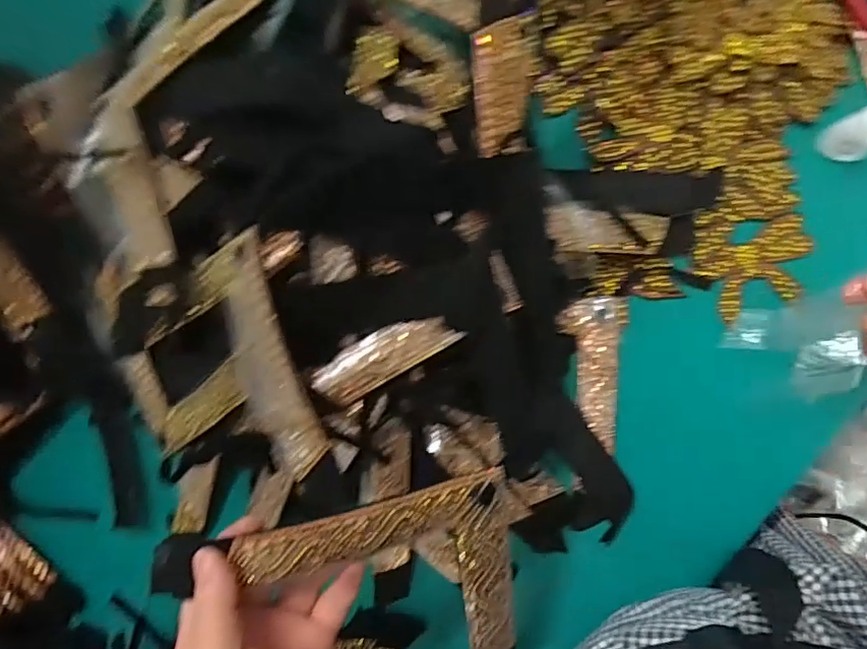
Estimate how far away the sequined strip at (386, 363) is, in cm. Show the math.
Endpoints: (318, 394), (441, 321)
True size ≈ 9.0 cm
Apparent size = √((441 − 318)² + (394 − 321)²) = 143 px
Focal length ≈ 580 px
Distance = focal length × true size ÷ apparent size = 580 × 9.0 ÷ 143 = 36.5 cm
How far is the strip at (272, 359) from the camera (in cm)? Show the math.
Endpoints: (233, 251), (311, 472)
True size ≈ 14.0 cm
Apparent size = √((311 − 233)² + (472 − 251)²) = 234 px
Distance = focal length × true size ÷ apparent size = 580 × 14.0 ÷ 234 = 34.7 cm
